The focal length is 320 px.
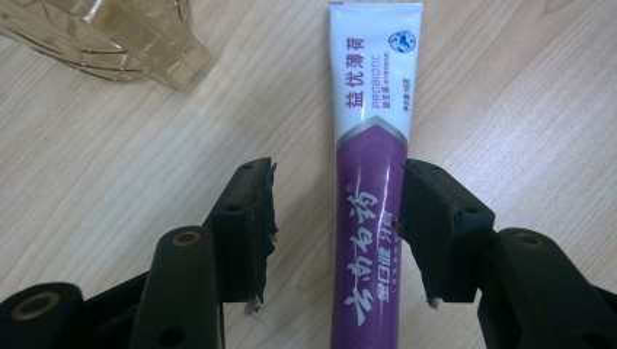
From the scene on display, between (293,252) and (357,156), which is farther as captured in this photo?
(293,252)

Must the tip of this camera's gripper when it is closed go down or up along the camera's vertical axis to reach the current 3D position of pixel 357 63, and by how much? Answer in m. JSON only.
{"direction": "up", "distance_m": 0.059}

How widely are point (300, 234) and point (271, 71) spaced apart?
85mm

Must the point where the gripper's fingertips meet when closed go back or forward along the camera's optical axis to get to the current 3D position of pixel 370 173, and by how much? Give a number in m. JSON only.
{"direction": "forward", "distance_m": 0.021}

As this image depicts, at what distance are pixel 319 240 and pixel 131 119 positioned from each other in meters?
0.118

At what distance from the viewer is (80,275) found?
0.165 metres

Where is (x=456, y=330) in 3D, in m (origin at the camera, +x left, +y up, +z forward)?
(-0.072, -0.076, 0.152)

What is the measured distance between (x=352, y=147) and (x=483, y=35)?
0.306 feet

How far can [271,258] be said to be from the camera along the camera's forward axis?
0.523ft

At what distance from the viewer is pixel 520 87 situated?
0.157 meters

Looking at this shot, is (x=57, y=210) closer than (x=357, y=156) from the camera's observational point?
No

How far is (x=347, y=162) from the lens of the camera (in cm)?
14.0

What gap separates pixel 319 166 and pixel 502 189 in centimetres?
9.1

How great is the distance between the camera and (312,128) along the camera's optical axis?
16.2cm

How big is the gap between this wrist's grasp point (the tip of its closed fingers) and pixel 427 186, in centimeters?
3.5

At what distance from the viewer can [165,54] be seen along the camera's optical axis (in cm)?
11.4

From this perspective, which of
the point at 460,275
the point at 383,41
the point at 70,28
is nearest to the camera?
the point at 460,275

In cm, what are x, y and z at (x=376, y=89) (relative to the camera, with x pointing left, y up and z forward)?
(-3.1, 3.9, 14.3)

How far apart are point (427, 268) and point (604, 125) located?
0.140 meters

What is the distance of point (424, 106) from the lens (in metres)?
0.159

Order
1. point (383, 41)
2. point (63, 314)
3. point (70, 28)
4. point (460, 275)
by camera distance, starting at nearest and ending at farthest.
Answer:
point (63, 314), point (460, 275), point (70, 28), point (383, 41)

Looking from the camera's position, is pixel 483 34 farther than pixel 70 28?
Yes

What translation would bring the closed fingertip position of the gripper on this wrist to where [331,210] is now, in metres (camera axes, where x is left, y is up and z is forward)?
(-0.002, -0.010, 0.045)

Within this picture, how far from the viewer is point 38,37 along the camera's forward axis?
11.6cm

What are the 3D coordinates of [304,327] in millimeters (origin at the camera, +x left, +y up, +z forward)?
(2, -76, 157)

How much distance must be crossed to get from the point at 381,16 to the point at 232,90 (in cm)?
8.4

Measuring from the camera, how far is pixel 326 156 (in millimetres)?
160
